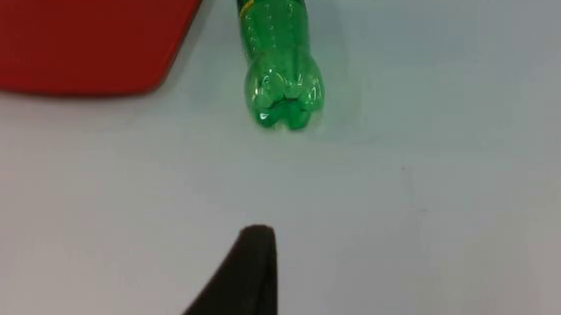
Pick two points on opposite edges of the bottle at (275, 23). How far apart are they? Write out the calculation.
Real span ≈ 5.5 cm
Edges: (241, 27), (306, 20)
Apparent span = sqrt((306 - 241)^2 + (27 - 20)^2) = 65 px
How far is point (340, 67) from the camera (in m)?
0.532
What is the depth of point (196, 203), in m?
0.446
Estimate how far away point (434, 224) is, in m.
0.432
